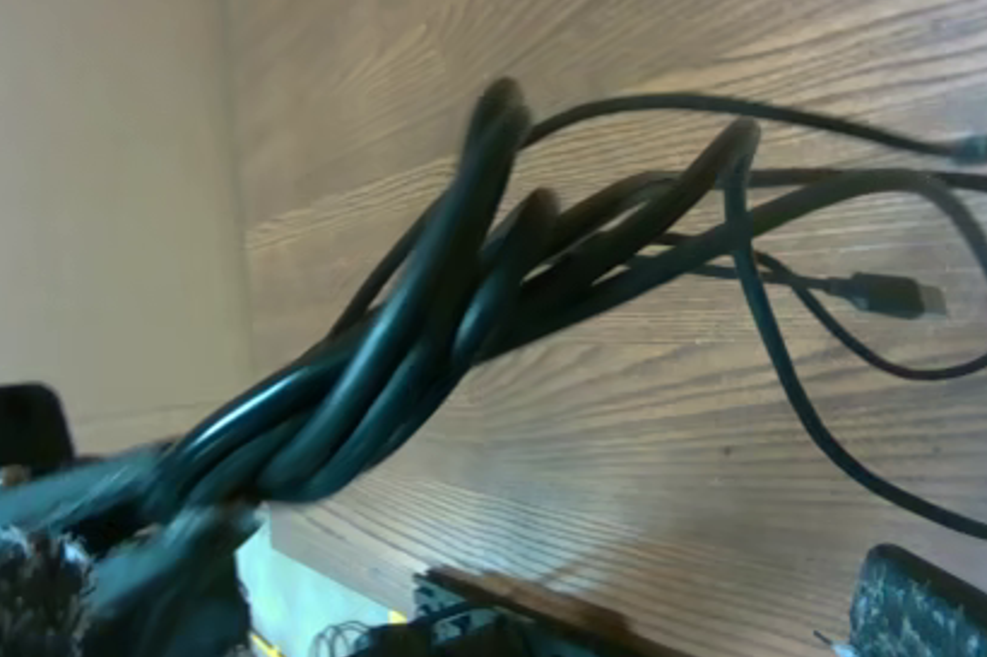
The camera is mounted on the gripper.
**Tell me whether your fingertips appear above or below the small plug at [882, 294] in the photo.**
below

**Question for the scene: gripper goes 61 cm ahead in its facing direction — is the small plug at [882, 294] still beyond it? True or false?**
false

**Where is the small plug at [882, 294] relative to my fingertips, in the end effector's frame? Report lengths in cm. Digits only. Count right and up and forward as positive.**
[19, -9, 27]

